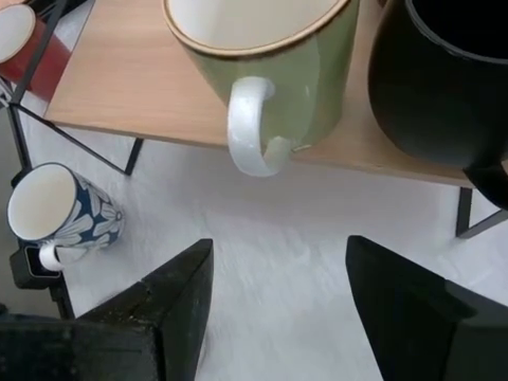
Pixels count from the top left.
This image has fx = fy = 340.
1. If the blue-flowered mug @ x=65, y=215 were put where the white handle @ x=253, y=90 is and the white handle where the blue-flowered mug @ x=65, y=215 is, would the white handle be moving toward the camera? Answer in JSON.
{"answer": "no"}
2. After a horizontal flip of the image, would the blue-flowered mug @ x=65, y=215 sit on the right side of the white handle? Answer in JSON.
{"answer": "yes"}
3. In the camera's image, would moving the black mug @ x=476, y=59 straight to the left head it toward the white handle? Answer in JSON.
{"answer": "yes"}
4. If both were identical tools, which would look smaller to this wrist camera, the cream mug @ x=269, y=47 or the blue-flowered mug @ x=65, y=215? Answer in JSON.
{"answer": "the blue-flowered mug"}
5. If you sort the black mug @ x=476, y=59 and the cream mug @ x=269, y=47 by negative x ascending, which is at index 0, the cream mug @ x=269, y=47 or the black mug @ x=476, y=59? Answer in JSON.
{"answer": "the black mug"}
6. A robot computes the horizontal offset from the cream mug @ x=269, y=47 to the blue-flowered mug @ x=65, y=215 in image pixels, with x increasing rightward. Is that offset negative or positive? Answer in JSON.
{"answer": "negative"}
